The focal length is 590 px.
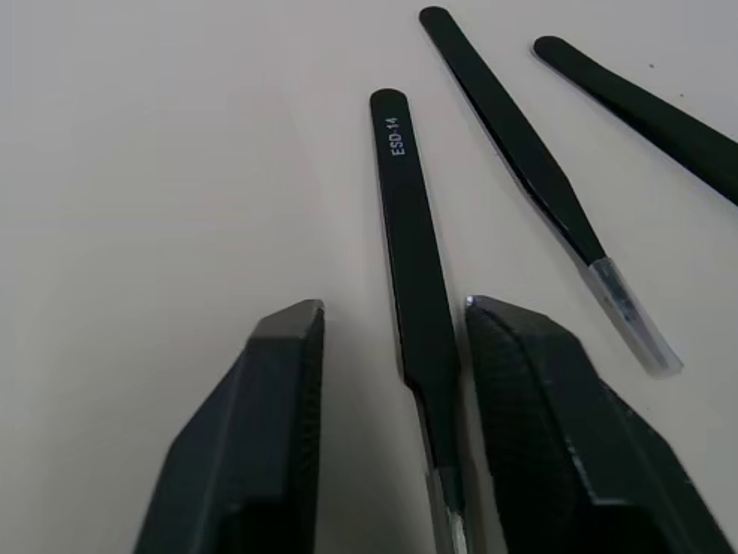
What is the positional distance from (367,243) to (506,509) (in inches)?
1.98

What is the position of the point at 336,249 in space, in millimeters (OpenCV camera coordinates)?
(-6, -5, 107)

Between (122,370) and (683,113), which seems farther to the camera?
(683,113)

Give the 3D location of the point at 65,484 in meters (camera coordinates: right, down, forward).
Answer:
(-0.043, 0.030, 0.083)

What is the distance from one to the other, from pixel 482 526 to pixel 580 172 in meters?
0.072

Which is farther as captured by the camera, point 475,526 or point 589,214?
point 589,214

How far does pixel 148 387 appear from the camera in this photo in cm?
9.1

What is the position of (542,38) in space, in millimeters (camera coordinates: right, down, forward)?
(41, -57, 140)

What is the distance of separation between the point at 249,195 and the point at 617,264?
2.73 inches

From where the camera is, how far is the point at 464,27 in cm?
14.4

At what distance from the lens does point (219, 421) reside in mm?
65

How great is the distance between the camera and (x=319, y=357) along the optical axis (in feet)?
0.287

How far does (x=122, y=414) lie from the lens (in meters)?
0.089

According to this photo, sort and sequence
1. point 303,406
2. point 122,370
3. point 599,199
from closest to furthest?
point 303,406 < point 122,370 < point 599,199

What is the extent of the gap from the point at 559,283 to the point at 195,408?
64 mm

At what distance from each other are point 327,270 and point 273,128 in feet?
0.123

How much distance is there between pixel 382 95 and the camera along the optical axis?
127 mm

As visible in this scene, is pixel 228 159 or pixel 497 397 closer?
pixel 497 397

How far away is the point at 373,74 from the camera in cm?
13.3

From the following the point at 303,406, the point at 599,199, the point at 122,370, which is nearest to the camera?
the point at 303,406

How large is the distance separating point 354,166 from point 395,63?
34 mm

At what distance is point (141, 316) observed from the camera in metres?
0.098

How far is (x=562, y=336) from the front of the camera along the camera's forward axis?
0.253 feet
